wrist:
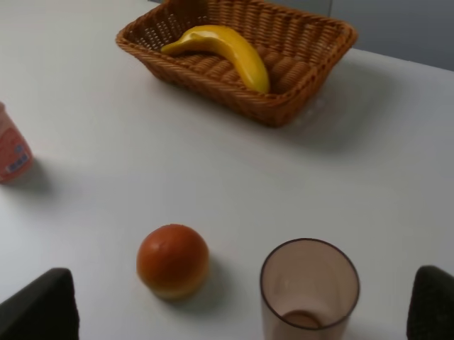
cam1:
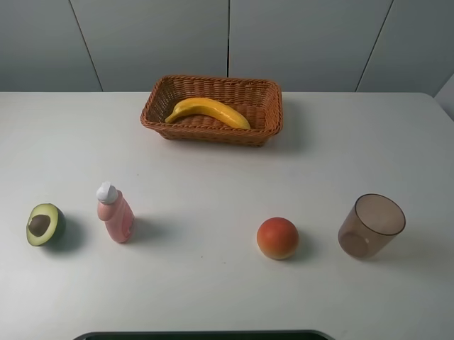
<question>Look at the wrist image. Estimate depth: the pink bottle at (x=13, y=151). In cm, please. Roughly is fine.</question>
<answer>About 49 cm.</answer>
